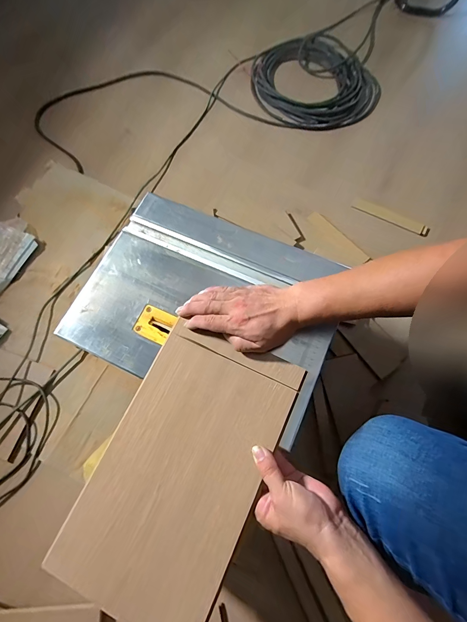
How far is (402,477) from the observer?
12.31 inches

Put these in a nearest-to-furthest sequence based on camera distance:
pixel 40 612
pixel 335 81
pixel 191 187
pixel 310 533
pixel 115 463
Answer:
pixel 310 533 → pixel 115 463 → pixel 40 612 → pixel 191 187 → pixel 335 81

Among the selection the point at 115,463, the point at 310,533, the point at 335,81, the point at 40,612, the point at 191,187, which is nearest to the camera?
the point at 310,533

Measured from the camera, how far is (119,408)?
28.65 inches

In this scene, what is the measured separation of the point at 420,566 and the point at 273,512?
0.159 metres

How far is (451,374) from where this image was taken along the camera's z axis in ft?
1.940

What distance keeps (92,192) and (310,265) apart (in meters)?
0.740

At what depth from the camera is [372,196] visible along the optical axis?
1446mm

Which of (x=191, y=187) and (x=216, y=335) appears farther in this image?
(x=191, y=187)

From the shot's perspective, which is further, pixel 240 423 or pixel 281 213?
pixel 281 213

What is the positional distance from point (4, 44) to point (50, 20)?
24.8 cm

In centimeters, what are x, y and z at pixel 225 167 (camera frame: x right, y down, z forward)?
(-2.5, -42.3, 87.2)

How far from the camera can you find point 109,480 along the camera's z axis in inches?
14.99

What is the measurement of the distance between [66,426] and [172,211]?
0.557m

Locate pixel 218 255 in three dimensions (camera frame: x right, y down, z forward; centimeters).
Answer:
(-2.6, -9.3, 50.0)

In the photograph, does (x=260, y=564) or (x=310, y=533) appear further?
(x=260, y=564)

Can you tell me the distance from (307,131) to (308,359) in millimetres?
845

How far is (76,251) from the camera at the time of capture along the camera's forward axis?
852 millimetres

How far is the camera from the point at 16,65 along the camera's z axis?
1.225 meters

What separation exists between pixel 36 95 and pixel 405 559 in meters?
1.887

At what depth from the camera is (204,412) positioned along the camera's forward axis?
1.350 ft

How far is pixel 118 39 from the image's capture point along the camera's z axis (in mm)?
1048

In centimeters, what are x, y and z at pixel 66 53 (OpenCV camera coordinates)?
(-66.4, -102.4, 117.7)
